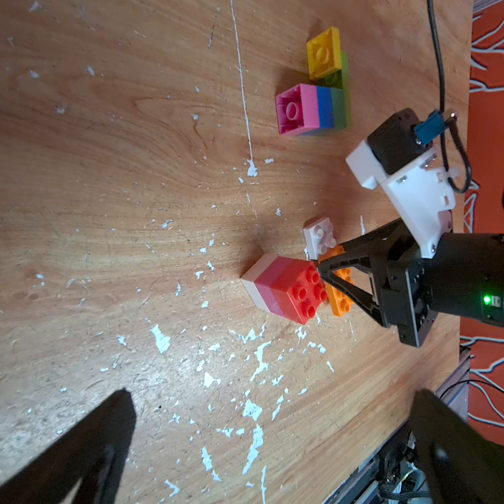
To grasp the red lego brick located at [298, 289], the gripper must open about 1.4 inches.
